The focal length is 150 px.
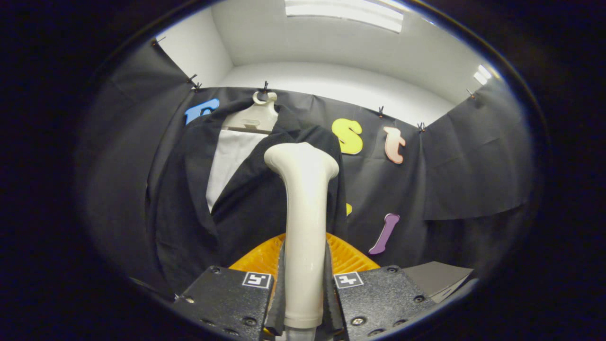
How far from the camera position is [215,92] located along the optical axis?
0.794 metres

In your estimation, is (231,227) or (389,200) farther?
(389,200)

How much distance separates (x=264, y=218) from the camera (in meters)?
0.229

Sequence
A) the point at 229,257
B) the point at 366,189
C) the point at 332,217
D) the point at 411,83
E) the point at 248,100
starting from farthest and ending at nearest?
the point at 411,83 → the point at 366,189 → the point at 248,100 → the point at 332,217 → the point at 229,257

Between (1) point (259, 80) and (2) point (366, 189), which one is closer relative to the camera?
(2) point (366, 189)

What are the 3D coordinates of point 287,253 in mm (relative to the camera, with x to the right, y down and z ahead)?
(-15, 70, 100)

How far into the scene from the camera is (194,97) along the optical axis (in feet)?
2.444

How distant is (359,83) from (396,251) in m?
1.671

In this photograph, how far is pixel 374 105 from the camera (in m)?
0.970

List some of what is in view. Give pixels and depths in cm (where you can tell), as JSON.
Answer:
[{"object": "grey flat board", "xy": [441, 277]}, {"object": "dark jacket", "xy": [246, 203], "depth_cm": 23.2}, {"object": "pale hanger", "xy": [253, 118]}, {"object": "cream garment steamer", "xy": [305, 217], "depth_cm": 11.7}]

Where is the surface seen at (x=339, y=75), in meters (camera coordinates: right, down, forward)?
(0.345, -1.209, 1.302)

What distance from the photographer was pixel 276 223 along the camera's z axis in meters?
0.230

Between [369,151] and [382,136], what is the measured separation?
164mm

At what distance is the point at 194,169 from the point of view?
228 millimetres

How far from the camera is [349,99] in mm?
1035

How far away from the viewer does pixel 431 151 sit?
2.457 ft

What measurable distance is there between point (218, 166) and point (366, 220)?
2.328ft

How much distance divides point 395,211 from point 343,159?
462 millimetres
